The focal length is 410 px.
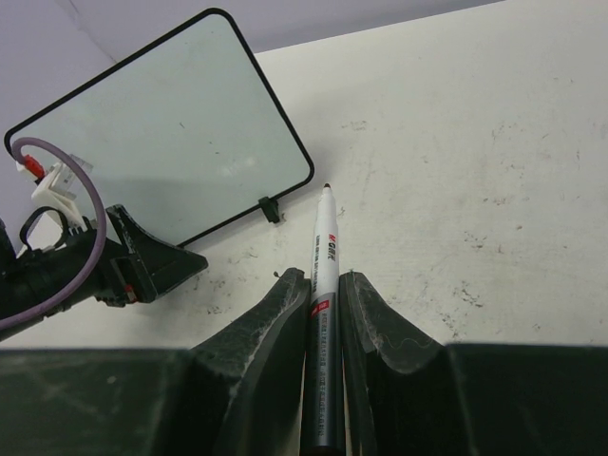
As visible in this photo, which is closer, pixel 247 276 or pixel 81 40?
pixel 247 276

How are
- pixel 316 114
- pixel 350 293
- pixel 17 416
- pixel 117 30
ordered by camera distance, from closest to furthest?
pixel 17 416 < pixel 350 293 < pixel 316 114 < pixel 117 30

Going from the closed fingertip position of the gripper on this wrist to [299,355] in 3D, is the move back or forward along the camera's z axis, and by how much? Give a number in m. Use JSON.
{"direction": "back", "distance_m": 0.045}

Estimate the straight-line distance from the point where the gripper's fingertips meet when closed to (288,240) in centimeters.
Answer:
34.4

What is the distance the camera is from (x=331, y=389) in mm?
98

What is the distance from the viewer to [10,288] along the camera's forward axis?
36.9cm

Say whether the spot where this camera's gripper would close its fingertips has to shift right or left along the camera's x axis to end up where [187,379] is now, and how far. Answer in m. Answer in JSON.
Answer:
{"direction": "left", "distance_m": 0.017}

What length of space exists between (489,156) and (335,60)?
31.7 centimetres

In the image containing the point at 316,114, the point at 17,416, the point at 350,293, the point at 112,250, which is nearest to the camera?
the point at 17,416

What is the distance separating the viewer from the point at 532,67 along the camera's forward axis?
46.6 centimetres

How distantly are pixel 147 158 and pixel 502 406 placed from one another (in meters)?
0.50

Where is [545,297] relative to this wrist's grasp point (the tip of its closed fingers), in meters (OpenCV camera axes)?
(0.198, 0.042, 0.187)

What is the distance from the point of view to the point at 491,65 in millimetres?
496

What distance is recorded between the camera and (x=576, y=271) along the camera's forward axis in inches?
13.20

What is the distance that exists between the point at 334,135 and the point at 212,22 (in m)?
0.20

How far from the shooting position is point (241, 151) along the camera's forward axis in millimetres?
478

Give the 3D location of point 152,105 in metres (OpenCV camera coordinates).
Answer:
(-0.161, -0.131, 0.451)

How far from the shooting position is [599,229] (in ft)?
1.13

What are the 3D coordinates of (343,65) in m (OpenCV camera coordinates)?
(0.061, -0.248, 0.624)

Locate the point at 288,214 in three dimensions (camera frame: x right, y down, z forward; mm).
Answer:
(-18, -17, 513)

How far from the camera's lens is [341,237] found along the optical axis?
0.46m

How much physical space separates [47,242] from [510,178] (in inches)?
28.50

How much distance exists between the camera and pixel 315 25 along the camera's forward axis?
0.69 metres

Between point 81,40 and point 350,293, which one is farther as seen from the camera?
point 81,40

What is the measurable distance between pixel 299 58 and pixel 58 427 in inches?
28.34

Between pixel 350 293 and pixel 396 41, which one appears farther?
pixel 396 41

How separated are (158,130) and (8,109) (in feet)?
1.51
